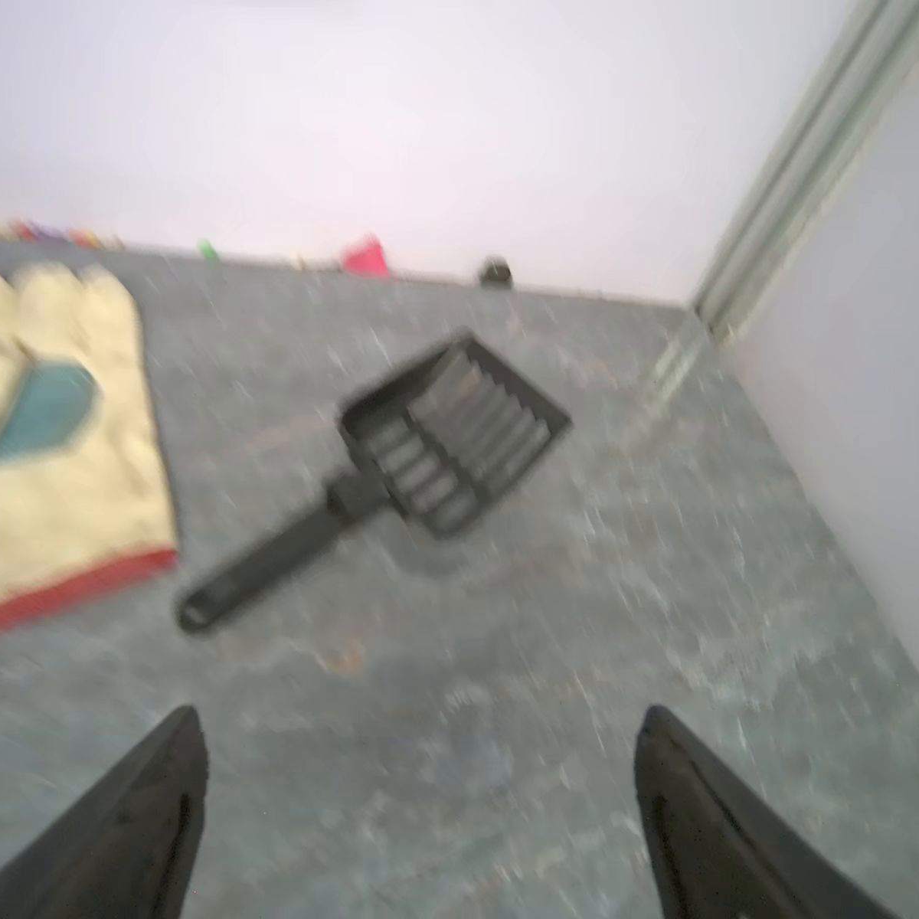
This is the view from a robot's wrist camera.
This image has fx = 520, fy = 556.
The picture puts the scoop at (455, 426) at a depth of 33 centimeters.
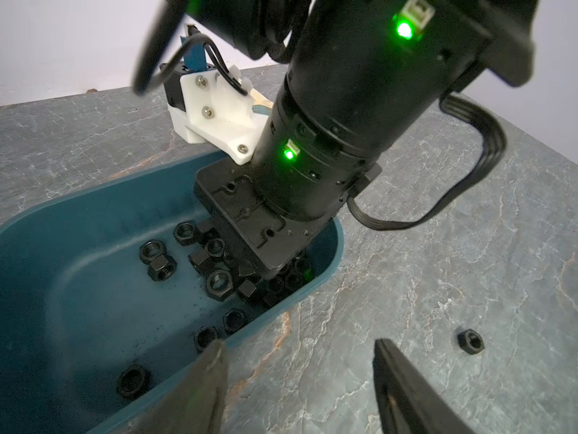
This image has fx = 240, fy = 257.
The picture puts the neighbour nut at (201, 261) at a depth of 22 centimeters.
